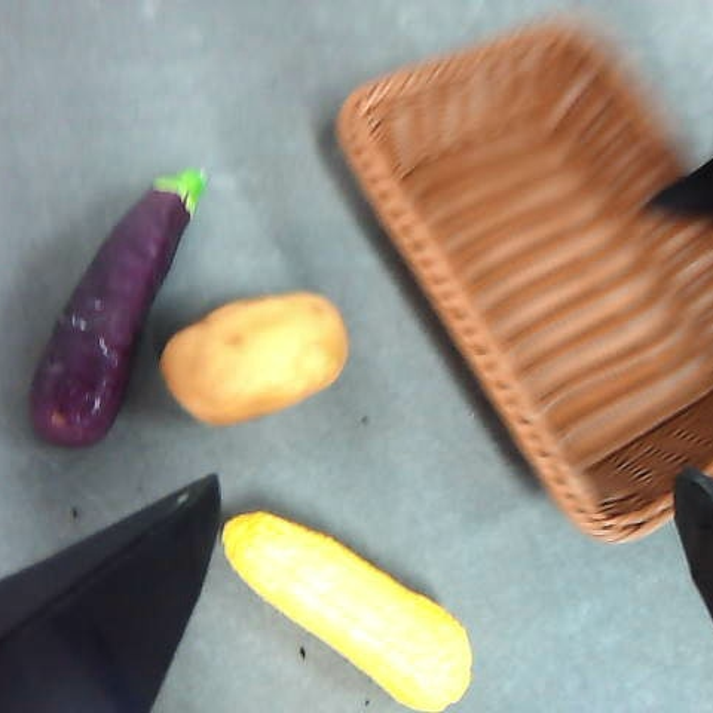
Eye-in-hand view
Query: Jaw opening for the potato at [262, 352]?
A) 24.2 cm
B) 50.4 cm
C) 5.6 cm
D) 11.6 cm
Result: C
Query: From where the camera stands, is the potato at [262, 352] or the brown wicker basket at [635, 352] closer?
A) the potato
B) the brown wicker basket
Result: A
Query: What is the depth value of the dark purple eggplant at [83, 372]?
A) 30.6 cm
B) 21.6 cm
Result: A
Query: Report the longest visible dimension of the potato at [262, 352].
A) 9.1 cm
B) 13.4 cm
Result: A
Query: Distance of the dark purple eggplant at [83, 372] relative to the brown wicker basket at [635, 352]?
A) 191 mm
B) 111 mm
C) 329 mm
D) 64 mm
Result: C
